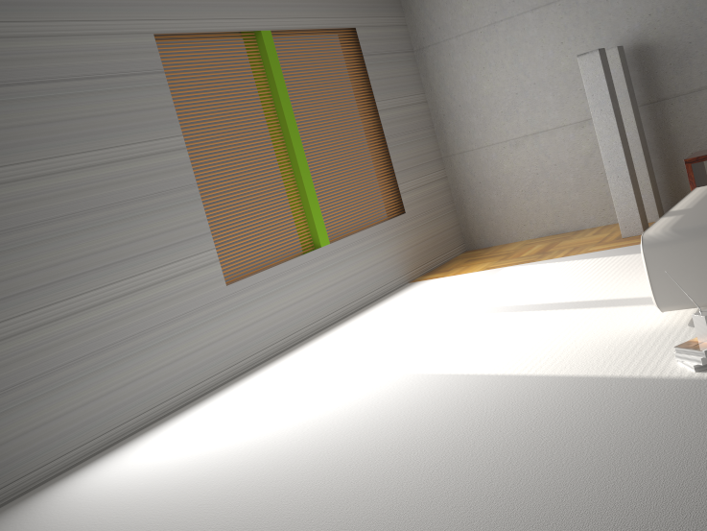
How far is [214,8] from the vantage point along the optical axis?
22.1 ft

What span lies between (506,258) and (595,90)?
183 centimetres

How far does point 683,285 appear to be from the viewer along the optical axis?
4.46 metres

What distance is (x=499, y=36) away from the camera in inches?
345

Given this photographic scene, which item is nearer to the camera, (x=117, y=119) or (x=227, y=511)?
(x=227, y=511)

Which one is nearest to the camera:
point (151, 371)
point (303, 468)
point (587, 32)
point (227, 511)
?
point (227, 511)

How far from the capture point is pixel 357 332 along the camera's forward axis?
22.1 feet

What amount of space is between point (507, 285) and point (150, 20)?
11.4ft

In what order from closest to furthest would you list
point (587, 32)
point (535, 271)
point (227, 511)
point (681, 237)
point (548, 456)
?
1. point (548, 456)
2. point (227, 511)
3. point (681, 237)
4. point (535, 271)
5. point (587, 32)

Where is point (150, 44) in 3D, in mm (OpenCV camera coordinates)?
(-1480, -1606, 6110)

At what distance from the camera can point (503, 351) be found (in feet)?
16.4

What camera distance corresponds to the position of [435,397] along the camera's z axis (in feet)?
14.8

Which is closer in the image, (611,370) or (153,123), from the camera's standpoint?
(611,370)

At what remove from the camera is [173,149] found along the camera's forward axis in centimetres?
614

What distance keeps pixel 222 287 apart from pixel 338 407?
1877 millimetres

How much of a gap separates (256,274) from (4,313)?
219 cm

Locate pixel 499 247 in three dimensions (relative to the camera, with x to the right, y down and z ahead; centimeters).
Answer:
(158, -20, 921)

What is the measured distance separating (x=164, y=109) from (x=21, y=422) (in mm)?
2442

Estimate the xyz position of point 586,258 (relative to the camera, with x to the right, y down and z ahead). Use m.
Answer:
(1.97, -0.06, 7.16)

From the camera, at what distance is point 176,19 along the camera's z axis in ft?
20.9

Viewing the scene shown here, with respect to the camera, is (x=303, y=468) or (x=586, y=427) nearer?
(x=586, y=427)

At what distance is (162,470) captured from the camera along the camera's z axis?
4.56 meters

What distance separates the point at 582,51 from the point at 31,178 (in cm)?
555
